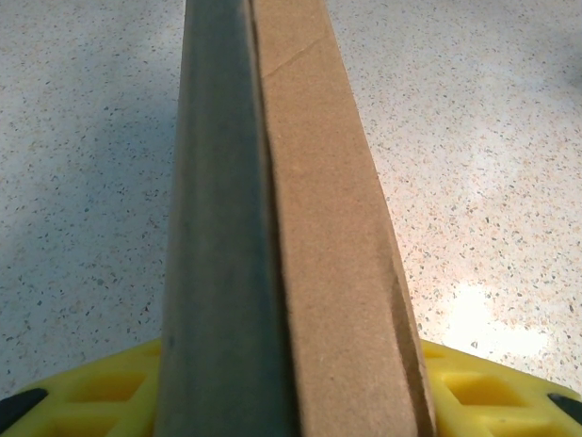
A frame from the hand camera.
Of pixel (329, 128) and pixel (420, 83), the more remote from the camera is pixel (420, 83).
Relative to the camera, pixel (185, 321) sits at a depth of 2.5 inches.
Taking depth into account, pixel (329, 128) and pixel (160, 234) are 8.7 inches apart.
Between pixel (133, 365) and pixel (130, 322), the greater distance from the camera belongs to pixel (130, 322).
The real-world distance between pixel (133, 365) and pixel (420, 83) is approximately 15.5 inches.
Relative to the camera, pixel (160, 234) is deeper than pixel (262, 149) by 7.8 inches.
distance from pixel (130, 322) to pixel (262, 149) is roughly 8.3 inches
